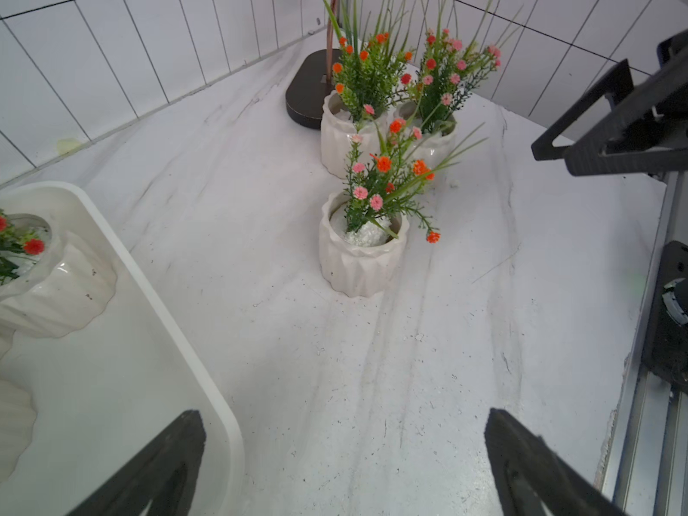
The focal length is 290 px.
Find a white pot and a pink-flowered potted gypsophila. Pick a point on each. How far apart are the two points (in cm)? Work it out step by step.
White pot: at (357, 269), depth ≈ 28.3 cm
Pink-flowered potted gypsophila: at (351, 216), depth ≈ 24.4 cm
Difference in the image plane ≈ 4.4 cm
Depth difference = 28.3 - 24.4 = 3.9 cm
Distance = √(difference in the image plane² + depth difference²) = √(4.4² + 3.9²) = 5.9 cm
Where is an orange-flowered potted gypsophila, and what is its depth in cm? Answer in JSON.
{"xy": [369, 69], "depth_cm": 30.8}
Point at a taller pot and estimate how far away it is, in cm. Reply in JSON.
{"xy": [337, 130], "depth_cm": 36.0}
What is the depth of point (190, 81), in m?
0.514
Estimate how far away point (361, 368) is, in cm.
28.4
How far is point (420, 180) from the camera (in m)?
0.199
